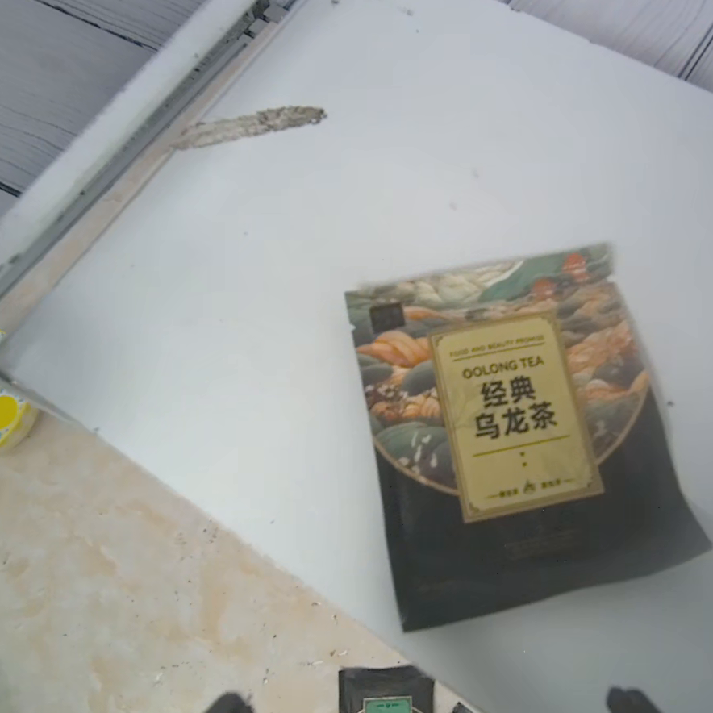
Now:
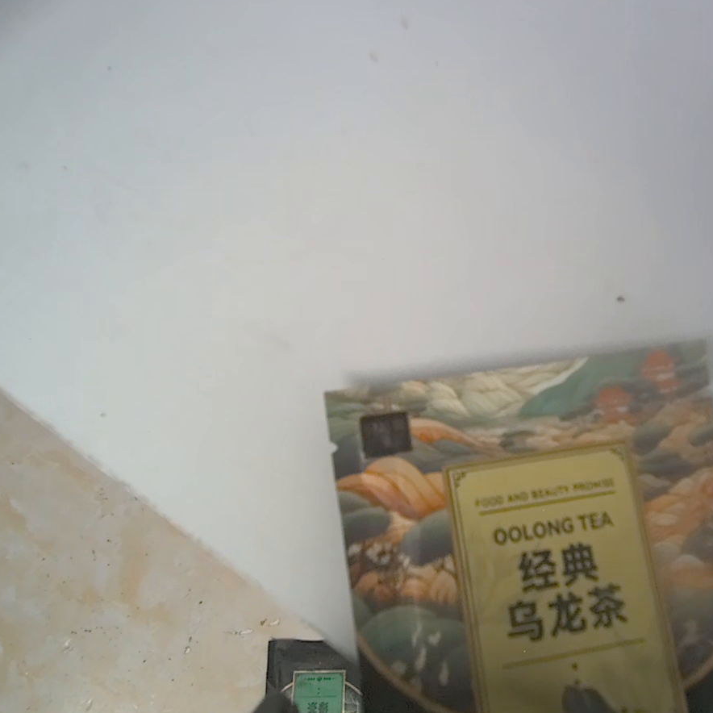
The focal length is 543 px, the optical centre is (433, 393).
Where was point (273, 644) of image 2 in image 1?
[343, 674]
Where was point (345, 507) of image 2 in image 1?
moved
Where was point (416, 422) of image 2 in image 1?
moved
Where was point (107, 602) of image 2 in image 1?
[192, 638]
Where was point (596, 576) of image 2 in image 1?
moved
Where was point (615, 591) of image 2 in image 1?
moved
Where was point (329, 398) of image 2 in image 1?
moved
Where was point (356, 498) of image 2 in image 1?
moved
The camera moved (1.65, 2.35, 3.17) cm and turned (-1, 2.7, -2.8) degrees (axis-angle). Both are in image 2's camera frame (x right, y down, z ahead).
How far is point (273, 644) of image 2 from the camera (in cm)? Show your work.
In image 1: (343, 674)
Lens distortion: small, but non-square pixels can throw off triangulation
Depth ≈ 40.1 cm
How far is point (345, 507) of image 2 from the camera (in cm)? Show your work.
In image 1: it moved, so can't triangulate
Depth ≈ 10.7 cm
